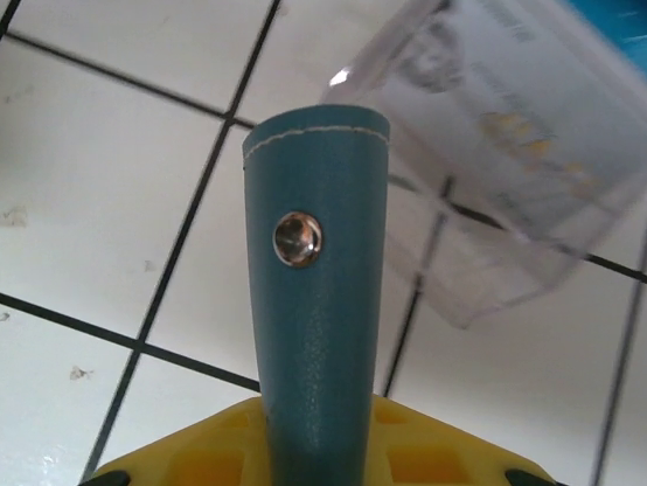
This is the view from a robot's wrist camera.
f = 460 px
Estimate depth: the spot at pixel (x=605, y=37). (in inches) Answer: 6.1 in, roughly.
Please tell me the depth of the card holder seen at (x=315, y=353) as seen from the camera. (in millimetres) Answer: It's roughly 56 mm from the lens.
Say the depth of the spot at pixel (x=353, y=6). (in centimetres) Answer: Looks like 21.2 cm.
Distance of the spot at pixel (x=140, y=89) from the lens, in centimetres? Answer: Close to 19.0 cm.
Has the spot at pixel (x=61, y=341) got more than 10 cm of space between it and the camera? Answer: Yes
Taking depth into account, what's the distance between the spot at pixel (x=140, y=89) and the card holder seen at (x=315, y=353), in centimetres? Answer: Just about 17.2 cm.
